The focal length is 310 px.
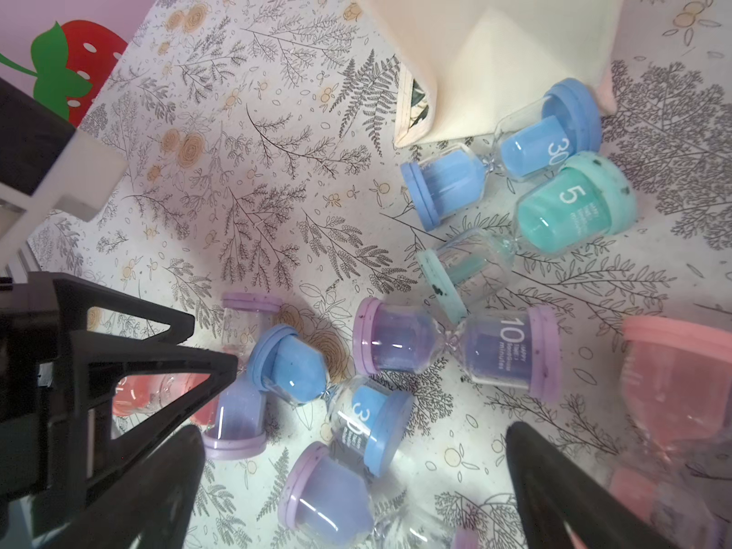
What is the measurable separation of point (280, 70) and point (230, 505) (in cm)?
35.8

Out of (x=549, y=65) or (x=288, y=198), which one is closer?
(x=549, y=65)

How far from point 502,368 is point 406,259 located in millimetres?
92

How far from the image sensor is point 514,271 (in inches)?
7.62

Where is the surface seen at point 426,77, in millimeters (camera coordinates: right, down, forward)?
(35, -108, 181)

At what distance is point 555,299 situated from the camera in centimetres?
18.3

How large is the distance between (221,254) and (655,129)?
0.321 meters

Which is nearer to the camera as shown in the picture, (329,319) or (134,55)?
(329,319)

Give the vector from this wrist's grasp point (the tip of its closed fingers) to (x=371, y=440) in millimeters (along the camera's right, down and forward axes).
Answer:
(6, 32, 66)

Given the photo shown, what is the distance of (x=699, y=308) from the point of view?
6.36 inches

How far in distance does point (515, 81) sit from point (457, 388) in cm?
17.9

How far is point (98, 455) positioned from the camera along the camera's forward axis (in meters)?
0.120

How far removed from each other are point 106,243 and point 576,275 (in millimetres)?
453

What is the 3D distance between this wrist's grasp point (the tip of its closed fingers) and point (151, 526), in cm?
5.5

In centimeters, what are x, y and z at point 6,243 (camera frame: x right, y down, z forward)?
(-11.9, -1.0, 9.6)

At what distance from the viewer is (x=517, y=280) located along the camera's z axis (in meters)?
0.192

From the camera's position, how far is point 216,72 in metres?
0.335

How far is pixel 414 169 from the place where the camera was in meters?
0.185

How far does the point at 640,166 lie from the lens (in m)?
0.182

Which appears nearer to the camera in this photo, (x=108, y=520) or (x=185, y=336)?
(x=108, y=520)

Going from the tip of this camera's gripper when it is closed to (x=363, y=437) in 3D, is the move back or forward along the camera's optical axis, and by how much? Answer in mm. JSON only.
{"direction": "forward", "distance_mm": 69}

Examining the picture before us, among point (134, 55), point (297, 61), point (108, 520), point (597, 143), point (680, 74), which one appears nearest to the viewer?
point (108, 520)

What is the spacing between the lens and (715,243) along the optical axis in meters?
0.164

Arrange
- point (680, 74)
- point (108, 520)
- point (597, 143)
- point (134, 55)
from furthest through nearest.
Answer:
point (134, 55) > point (680, 74) > point (597, 143) > point (108, 520)

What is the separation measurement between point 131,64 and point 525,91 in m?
0.501

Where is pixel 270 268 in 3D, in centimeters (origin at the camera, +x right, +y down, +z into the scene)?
(-8.1, -0.5, 25.6)

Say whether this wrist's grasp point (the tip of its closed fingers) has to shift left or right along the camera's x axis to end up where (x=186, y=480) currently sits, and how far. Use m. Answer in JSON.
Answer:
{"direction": "left", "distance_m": 0.048}
